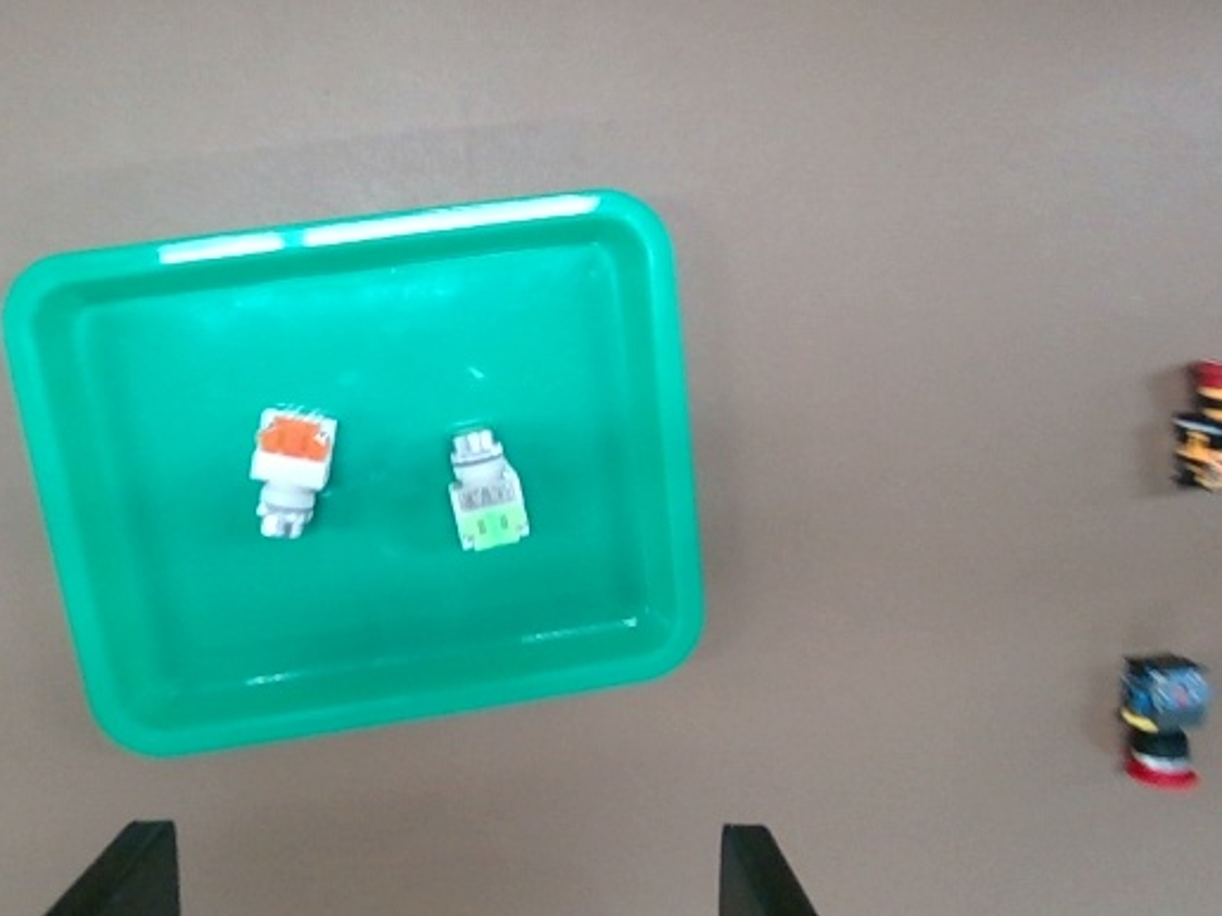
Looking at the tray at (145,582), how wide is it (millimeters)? 333 millimeters.
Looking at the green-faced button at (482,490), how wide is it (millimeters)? 37 millimeters.
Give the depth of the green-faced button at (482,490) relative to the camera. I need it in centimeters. 48.0 centimeters.
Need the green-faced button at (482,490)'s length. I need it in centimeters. 6.2 centimeters.
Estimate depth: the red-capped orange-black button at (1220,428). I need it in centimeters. 53.0 centimeters.
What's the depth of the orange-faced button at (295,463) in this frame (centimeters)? 46.4 centimeters.
